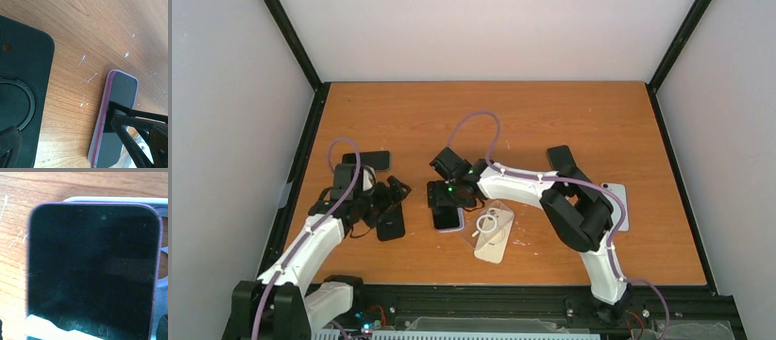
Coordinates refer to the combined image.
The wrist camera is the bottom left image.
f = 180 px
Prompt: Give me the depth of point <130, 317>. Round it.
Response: 9cm

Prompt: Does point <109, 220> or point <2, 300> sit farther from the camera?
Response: point <2, 300>

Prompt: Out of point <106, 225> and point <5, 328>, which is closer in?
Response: point <106, 225>

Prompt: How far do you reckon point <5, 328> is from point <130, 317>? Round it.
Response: 11cm

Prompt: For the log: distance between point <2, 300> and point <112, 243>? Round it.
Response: 11cm

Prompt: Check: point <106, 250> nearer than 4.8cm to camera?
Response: no

